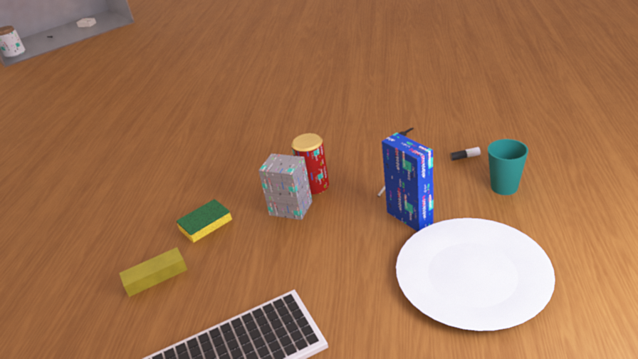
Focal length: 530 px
Q: What's the camera's distance to point (159,41), in cm?
A: 207.3
Q: Quick one: depth of the sponge at (204,220), in cm?
A: 108.2
Q: farther from camera: the can at (312,160) than point (498,263)?
A: Yes.
Q: How big is the depth gap between point (298,192) and point (99,341), in cm?
A: 15.5
Q: depth from camera for the block at (152,271)
Use cm.
A: 97.6
